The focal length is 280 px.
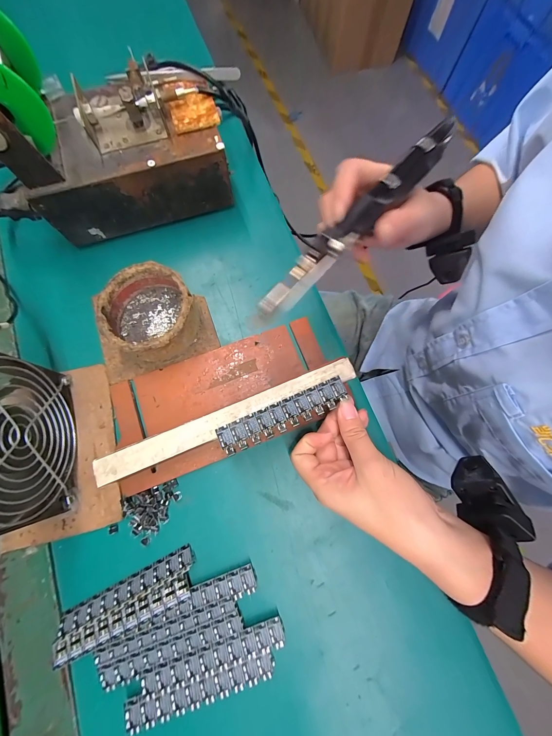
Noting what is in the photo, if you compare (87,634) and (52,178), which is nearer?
(87,634)

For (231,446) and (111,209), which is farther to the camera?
(111,209)

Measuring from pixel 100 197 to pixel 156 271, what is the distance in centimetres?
8.8

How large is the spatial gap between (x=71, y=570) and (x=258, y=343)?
0.250 metres

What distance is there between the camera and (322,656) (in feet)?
0.712

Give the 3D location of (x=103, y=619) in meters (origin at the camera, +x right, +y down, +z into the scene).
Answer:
(-0.134, 0.195, 0.216)

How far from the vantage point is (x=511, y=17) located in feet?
3.672

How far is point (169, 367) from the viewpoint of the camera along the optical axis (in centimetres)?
27.0

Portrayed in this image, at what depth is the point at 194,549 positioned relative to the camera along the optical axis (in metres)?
0.238

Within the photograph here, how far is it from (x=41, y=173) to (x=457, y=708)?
535 millimetres

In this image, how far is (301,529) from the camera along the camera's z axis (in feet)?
0.788

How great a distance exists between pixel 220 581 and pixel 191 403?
14.7 cm

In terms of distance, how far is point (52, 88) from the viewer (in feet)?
0.865

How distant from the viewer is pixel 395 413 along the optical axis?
0.385 meters

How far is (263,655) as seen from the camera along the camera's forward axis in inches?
8.39

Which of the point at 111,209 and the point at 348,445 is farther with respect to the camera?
the point at 111,209

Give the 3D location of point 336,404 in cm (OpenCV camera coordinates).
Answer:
(4.9, 2.9, 22.7)

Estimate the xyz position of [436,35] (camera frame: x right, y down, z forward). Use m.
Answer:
(0.774, -1.606, 1.350)

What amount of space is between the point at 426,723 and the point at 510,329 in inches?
11.90

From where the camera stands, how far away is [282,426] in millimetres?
221

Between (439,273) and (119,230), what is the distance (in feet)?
1.097
